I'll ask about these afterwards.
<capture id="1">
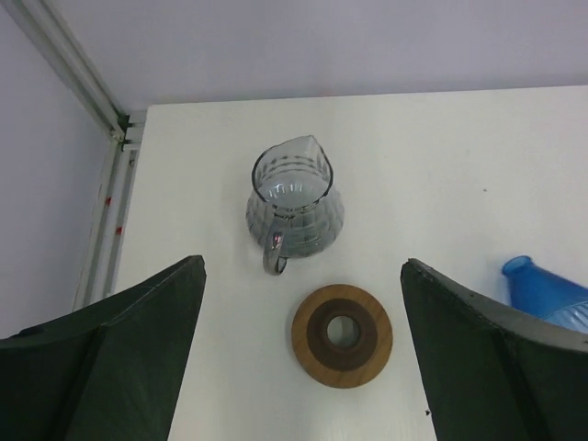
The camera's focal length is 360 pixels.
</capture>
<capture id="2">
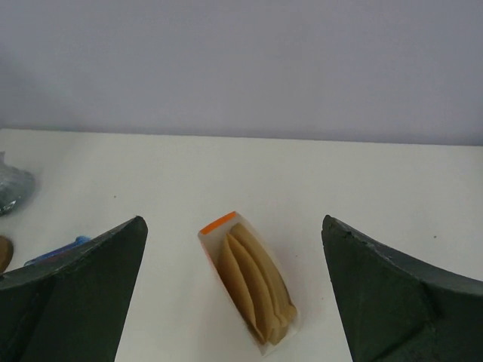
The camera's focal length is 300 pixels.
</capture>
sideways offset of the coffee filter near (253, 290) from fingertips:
0.7 in to the right
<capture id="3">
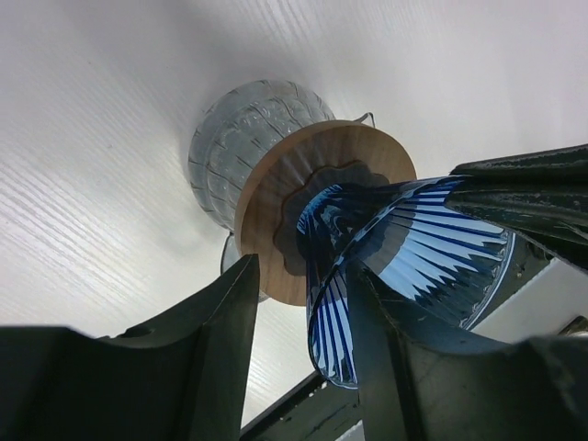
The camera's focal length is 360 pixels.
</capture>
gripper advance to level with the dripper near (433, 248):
0.6 in
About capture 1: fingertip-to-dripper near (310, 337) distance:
8.4 in
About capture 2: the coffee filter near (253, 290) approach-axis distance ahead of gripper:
1.7 in
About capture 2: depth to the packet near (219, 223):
13.0 in
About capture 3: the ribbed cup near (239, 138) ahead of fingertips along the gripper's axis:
3.4 in
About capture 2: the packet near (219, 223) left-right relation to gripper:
Left
